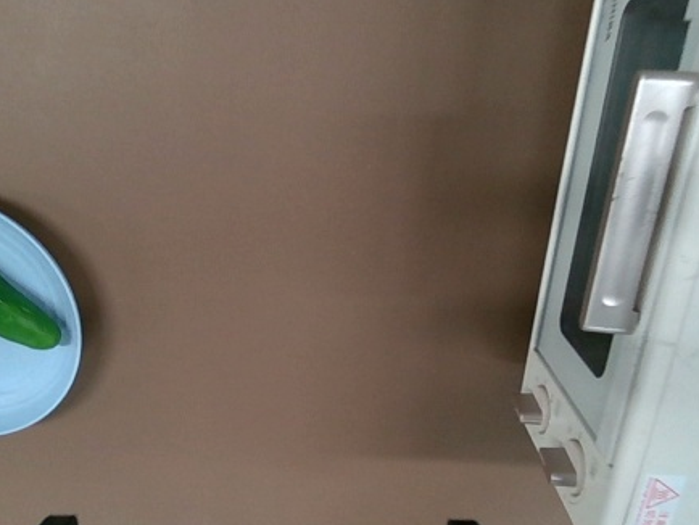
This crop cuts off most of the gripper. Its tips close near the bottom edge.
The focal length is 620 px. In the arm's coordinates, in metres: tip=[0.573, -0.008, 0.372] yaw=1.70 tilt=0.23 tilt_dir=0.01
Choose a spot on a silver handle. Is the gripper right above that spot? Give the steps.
Silver handle: at (662, 97)
Where the gripper would land: (314, 210)
Offset right in the image ~ 0.171 m
Offset up in the image ~ 0.092 m
Image right, in the arm's axes = (cos(yaw), sin(yaw)) = (cos(1.70), sin(1.70)) = (-0.129, 0.992)
Image up, in the arm's axes = (-sin(yaw), cos(yaw)) = (-0.992, -0.129)
Move = offset right * image right + offset up * image up = 0.171 * (-0.129, 0.992) + 0.092 * (-0.992, -0.129) = (-0.113, 0.158) m
Target = tip + move = (0.573, -0.008) + (-0.113, 0.158) = (0.460, 0.150) m
Distance to move = sqrt((-0.113)**2 + 0.158**2) = 0.194 m
Lined up (within 0.02 m)? 0.194 >= 0.02, so no
